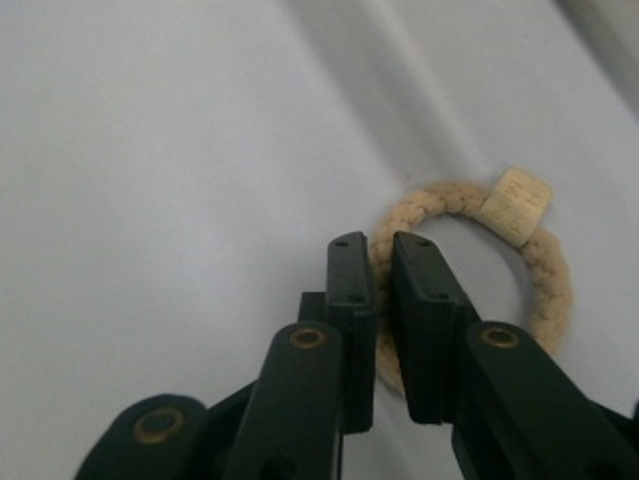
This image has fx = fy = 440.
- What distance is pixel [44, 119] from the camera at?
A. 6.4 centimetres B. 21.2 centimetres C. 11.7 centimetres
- C. 11.7 centimetres
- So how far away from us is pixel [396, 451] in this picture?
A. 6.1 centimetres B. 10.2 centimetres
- B. 10.2 centimetres
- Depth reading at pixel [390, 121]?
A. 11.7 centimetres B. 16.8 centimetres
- A. 11.7 centimetres
